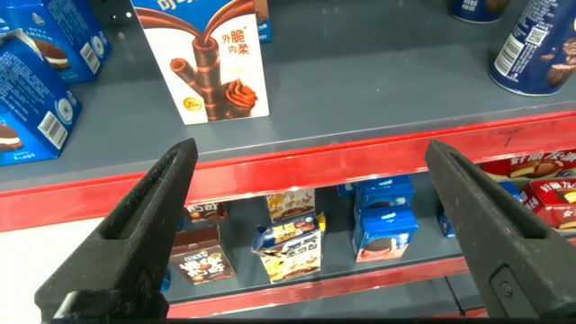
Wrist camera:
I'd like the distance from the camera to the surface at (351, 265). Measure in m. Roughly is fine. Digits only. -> 0.57
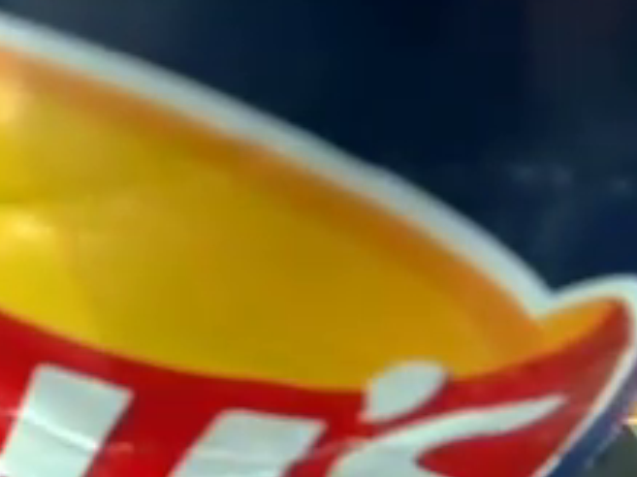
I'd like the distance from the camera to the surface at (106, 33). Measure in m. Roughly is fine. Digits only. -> 0.04
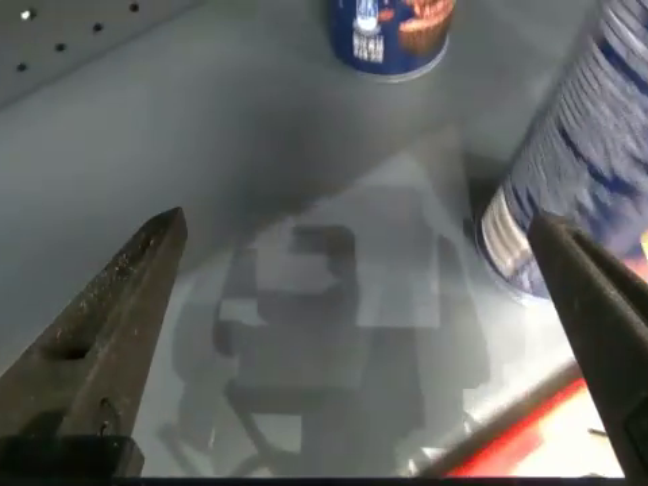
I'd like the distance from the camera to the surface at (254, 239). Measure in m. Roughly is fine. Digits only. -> 0.21
